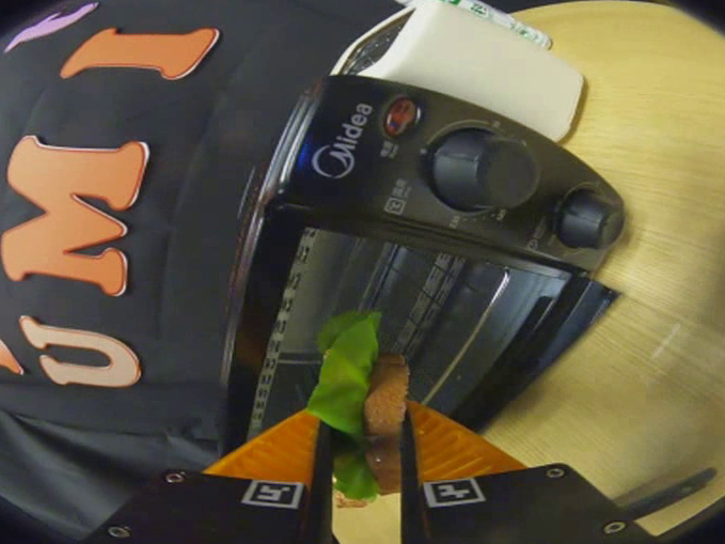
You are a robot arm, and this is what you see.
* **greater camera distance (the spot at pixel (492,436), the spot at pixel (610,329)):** spot at pixel (492,436)
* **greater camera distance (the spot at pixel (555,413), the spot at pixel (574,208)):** spot at pixel (555,413)
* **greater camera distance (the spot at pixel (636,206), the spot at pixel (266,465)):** spot at pixel (636,206)
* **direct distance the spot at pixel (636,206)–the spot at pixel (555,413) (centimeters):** 15.8
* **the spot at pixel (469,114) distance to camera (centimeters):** 11.4
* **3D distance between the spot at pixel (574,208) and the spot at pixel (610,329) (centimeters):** 9.1
